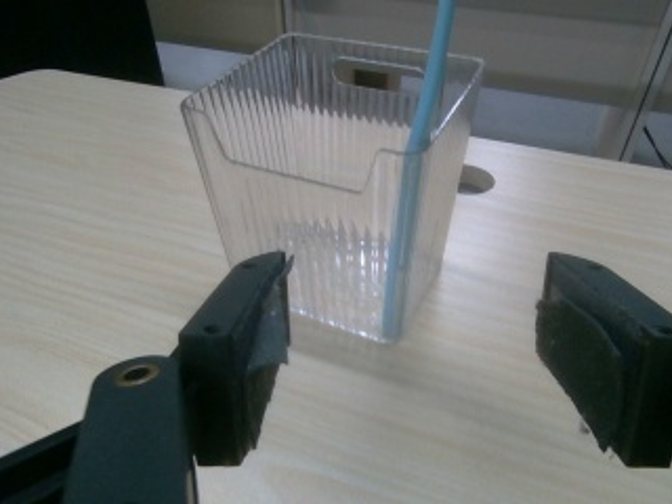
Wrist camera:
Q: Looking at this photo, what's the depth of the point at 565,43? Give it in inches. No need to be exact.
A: About 50 in
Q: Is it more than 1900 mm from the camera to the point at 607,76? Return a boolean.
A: False
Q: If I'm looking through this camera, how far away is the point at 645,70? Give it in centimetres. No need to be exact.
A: About 122 cm
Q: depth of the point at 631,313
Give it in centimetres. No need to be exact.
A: About 7 cm
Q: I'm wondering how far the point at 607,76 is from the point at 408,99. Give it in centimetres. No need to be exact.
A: About 136 cm
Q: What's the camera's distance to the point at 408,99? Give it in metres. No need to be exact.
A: About 0.24 m
